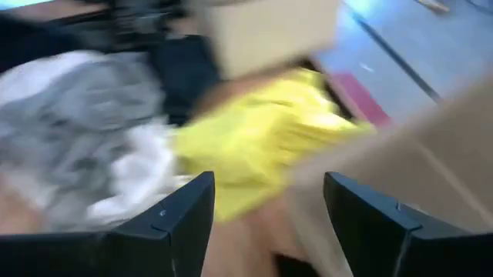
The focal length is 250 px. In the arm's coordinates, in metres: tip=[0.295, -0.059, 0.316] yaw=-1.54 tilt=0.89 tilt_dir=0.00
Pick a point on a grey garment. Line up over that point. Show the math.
Grey garment: pixel (65, 125)
Spot straight below the gripper: (249, 255)
Offset right in the picture ~ -0.307 m
Offset up in the picture ~ 0.183 m
Picture right, in the arm's axes = (cos(yaw), sin(yaw)) = (cos(-1.54), sin(-1.54)) = (0.031, -1.000)
Picture up, in the arm's axes = (-sin(yaw), cos(yaw)) = (1.000, 0.031)
Move = offset right * picture right + offset up * picture up = -0.307 * (0.031, -1.000) + 0.183 * (1.000, 0.031) = (0.173, 0.313) m
Goal = tip + move = (0.295, -0.059) + (0.173, 0.313) = (0.468, 0.254) m
Length of the move = sqrt(0.173**2 + 0.313**2) = 0.358 m
Already lined up (within 0.02 m)? 0.358 >= 0.02, so no
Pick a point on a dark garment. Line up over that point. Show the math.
Dark garment: pixel (180, 58)
Spot straight below the gripper: (249, 255)
Offset right in the picture ~ -0.140 m
Offset up in the picture ~ 0.338 m
Picture right, in the arm's axes = (cos(yaw), sin(yaw)) = (cos(-1.54), sin(-1.54)) = (0.031, -1.000)
Picture up, in the arm's axes = (-sin(yaw), cos(yaw)) = (1.000, 0.031)
Move = offset right * picture right + offset up * picture up = -0.140 * (0.031, -1.000) + 0.338 * (1.000, 0.031) = (0.334, 0.150) m
Goal = tip + move = (0.295, -0.059) + (0.334, 0.150) = (0.629, 0.091) m
Length of the move = sqrt(0.334**2 + 0.150**2) = 0.366 m
Already lined up (within 0.02 m)? 0.366 >= 0.02, so no
